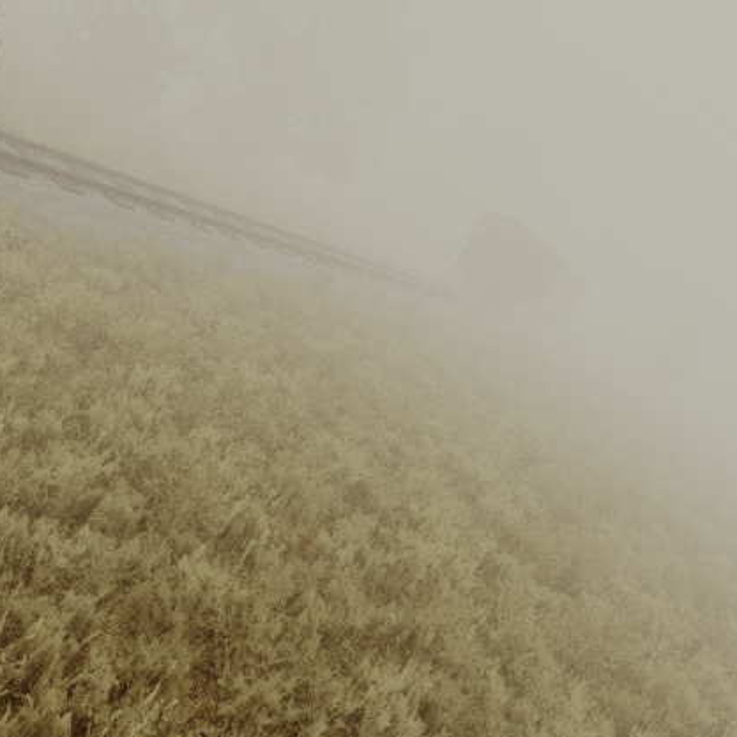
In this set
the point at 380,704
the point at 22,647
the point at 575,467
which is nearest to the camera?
the point at 22,647

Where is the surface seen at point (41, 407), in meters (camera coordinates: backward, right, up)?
(-6.16, -3.16, -0.32)

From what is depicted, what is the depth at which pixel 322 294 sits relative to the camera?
596 inches

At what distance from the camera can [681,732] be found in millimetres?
5859

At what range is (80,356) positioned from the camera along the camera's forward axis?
7.30m

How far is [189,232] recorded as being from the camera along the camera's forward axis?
12693 millimetres

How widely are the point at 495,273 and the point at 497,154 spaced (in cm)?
3043

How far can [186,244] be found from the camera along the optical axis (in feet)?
39.7

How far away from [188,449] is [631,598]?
20.0ft

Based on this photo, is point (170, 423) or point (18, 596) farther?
point (170, 423)

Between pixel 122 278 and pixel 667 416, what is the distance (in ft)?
102

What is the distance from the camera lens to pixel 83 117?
20291mm

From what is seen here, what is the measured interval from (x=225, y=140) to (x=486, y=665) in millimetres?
32234

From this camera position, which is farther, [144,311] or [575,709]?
[144,311]

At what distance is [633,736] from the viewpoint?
17.7 ft

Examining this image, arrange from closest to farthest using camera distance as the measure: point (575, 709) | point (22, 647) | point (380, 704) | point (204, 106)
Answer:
1. point (22, 647)
2. point (380, 704)
3. point (575, 709)
4. point (204, 106)

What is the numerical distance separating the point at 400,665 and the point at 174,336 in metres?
4.90

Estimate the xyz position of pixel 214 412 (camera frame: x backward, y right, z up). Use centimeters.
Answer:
(-684, -169, -44)

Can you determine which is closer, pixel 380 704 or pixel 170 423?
pixel 380 704

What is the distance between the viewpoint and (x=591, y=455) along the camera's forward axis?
1345 cm
